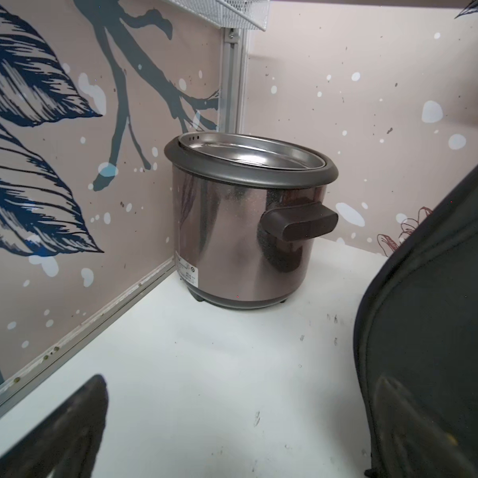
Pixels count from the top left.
Query: What is the remaining forward travel for the fingers to reach the rice cooker @ x=232, y=232, in inches? Use a full sentence.
Result: Along where the gripper points, the separation between its tips and the rice cooker @ x=232, y=232 is 7.1 inches.
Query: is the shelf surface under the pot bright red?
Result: no, it's white
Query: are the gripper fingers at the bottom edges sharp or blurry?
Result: blurry, out of focus
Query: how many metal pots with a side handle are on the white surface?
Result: one
